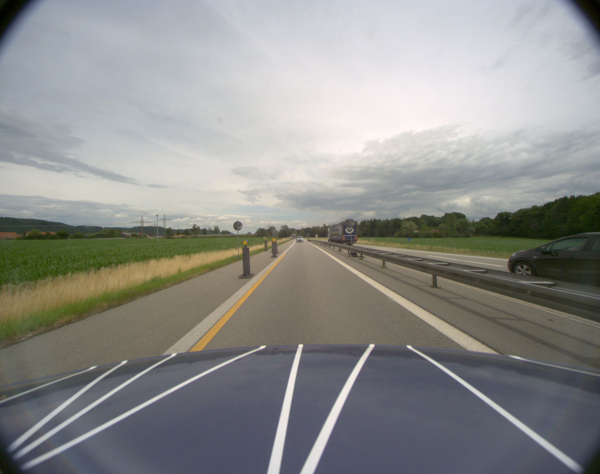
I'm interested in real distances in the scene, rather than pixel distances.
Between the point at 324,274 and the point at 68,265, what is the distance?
84.3ft

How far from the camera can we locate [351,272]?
9394 mm

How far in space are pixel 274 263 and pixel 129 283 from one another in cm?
786

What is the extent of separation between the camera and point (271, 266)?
1201 cm

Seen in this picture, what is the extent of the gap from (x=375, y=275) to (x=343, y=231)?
84.7ft

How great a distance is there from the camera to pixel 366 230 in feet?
108

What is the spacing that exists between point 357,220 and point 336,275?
25493mm

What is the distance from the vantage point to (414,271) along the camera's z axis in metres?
6.91

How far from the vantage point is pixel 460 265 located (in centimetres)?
1194

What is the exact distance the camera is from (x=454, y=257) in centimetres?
1535

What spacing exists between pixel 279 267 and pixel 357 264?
14.8 ft

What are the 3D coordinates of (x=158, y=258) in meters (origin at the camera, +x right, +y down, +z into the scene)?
(-16.74, 2.19, 24.71)

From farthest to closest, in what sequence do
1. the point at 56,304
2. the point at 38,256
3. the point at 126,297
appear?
the point at 38,256 → the point at 56,304 → the point at 126,297

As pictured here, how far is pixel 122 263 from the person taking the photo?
20.6 m

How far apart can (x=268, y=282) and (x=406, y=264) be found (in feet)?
16.3

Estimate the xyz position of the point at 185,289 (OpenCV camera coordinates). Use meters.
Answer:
(-3.92, 1.71, 7.16)

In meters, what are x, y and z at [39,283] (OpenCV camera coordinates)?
(-14.65, 2.49, 11.81)

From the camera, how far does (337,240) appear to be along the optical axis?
131ft

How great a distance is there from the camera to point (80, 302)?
7833 millimetres

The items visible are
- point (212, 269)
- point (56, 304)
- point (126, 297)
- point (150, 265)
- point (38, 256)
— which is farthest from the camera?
point (38, 256)

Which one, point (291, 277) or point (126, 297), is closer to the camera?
point (126, 297)

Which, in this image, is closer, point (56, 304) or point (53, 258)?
point (56, 304)

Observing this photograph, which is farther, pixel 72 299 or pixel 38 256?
pixel 38 256
